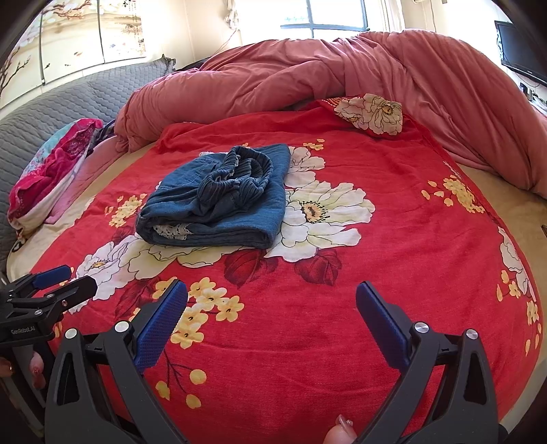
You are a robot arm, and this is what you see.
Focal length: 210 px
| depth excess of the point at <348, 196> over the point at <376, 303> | 7.0 inches. |
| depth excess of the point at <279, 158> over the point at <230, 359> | 7.8 inches. |
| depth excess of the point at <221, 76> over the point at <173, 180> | 9.5 inches. |
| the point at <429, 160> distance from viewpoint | 11.6 inches. |
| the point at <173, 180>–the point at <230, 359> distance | 9.8 inches. |
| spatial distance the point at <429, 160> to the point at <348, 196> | 8.4 inches. |
